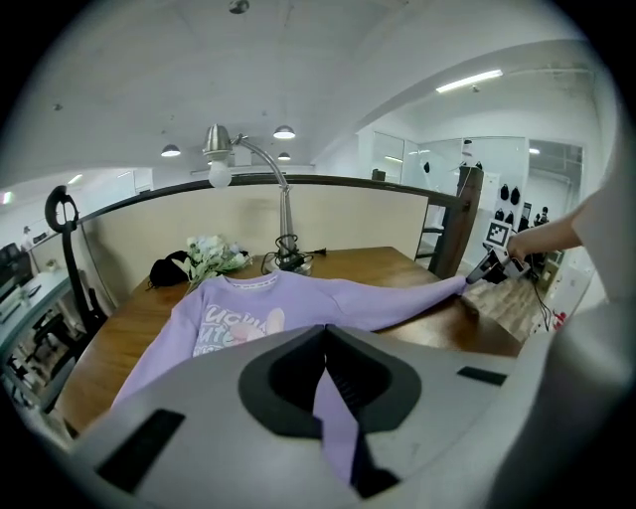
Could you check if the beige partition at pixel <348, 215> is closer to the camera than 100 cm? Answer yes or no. Yes
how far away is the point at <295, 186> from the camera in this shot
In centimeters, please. Approximately 47.4 cm
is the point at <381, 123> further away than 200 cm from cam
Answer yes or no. Yes
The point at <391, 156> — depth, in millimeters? Approximately 2965 mm
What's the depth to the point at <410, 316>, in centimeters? Approximately 27.9 cm
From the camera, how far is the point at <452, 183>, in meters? Approximately 2.281 m
